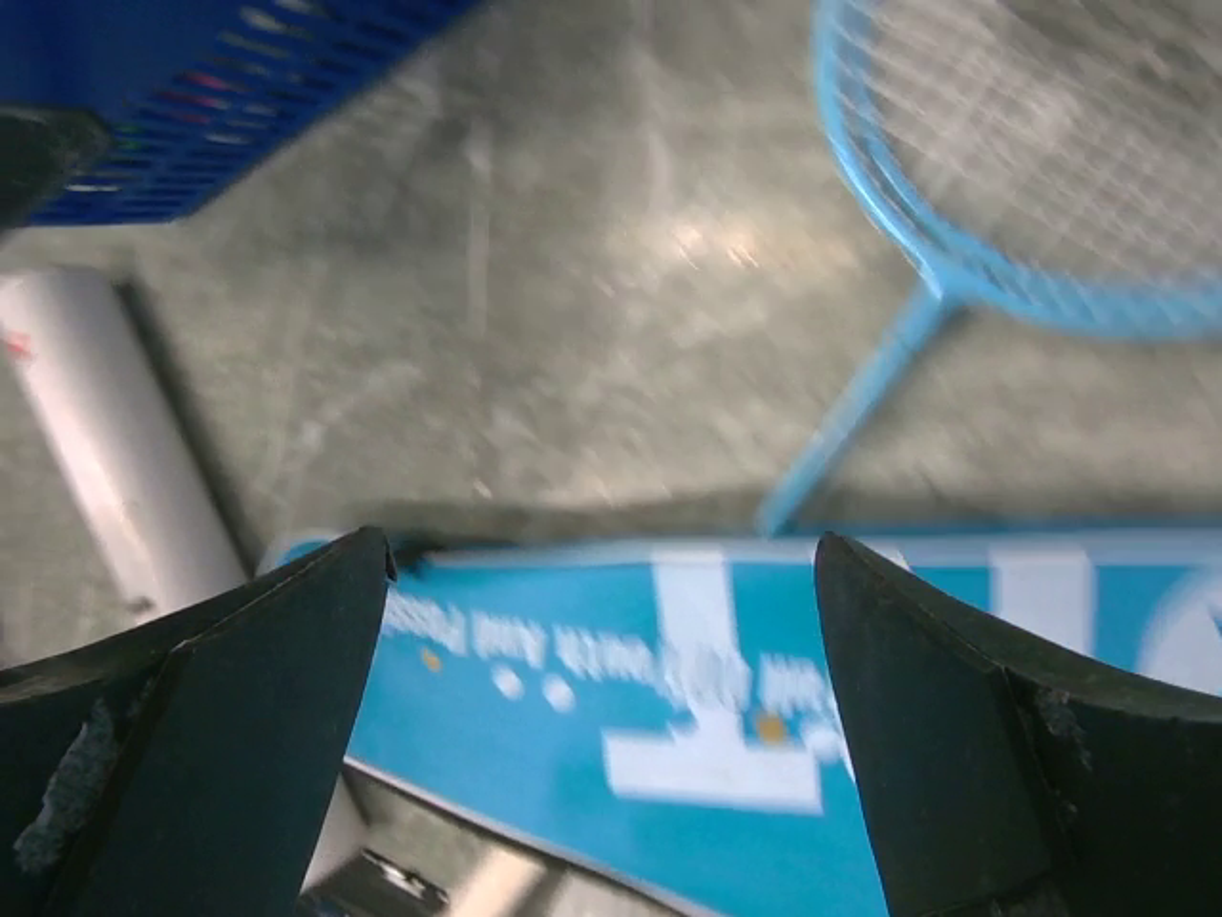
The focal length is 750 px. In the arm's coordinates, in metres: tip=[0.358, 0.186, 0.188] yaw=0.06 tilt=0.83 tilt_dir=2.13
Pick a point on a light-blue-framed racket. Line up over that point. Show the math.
Light-blue-framed racket: at (1028, 142)
Spot straight below the gripper: (818, 438)
Gap right in the image ≈ 0.066 m
Gap up in the image ≈ 0.103 m
Image right, in the arm's axes = (cos(yaw), sin(yaw)) = (cos(0.06), sin(0.06)) = (0.998, 0.060)
Image up, in the arm's axes = (-sin(yaw), cos(yaw)) = (-0.060, 0.998)
Move = gap right * image right + gap up * image up = 0.066 * (0.998, 0.060) + 0.103 * (-0.060, 0.998) = (0.060, 0.107) m
Target = tip + move = (0.358, 0.186) + (0.060, 0.107) = (0.418, 0.293) m
Distance to move = sqrt(0.060^2 + 0.107^2) = 0.123 m
Lined up to begin with (within 0.02 m)? 0.123 >= 0.02, so no
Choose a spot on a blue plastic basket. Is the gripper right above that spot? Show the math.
Blue plastic basket: at (273, 65)
Spot straight below the gripper: (818, 438)
Gap right in the image ≈ -0.212 m
Gap up in the image ≈ 0.152 m
Image right, in the arm's axes = (cos(yaw), sin(yaw)) = (cos(0.06), sin(0.06)) = (0.998, 0.060)
Image up, in the arm's axes = (-sin(yaw), cos(yaw)) = (-0.060, 0.998)
Move = gap right * image right + gap up * image up = -0.212 * (0.998, 0.060) + 0.152 * (-0.060, 0.998) = (-0.221, 0.139) m
Target = tip + move = (0.358, 0.186) + (-0.221, 0.139) = (0.137, 0.325) m
Distance to move = sqrt((-0.221)^2 + 0.139^2) = 0.261 m
Lined up (within 0.02 m)? 0.261 >= 0.02, so no
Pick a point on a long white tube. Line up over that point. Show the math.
Long white tube: at (86, 381)
Spot straight below the gripper: (818, 438)
Gap right in the image ≈ -0.410 m
Gap up in the image ≈ 0.015 m
Image right, in the arm's axes = (cos(yaw), sin(yaw)) = (cos(0.06), sin(0.06)) = (0.998, 0.060)
Image up, in the arm's axes = (-sin(yaw), cos(yaw)) = (-0.060, 0.998)
Move = gap right * image right + gap up * image up = -0.410 * (0.998, 0.060) + 0.015 * (-0.060, 0.998) = (-0.410, -0.010) m
Target = tip + move = (0.358, 0.186) + (-0.410, -0.010) = (-0.052, 0.176) m
Distance to move = sqrt((-0.410)^2 + (-0.010)^2) = 0.410 m
Lined up to begin with (within 0.02 m)? 0.410 >= 0.02, so no
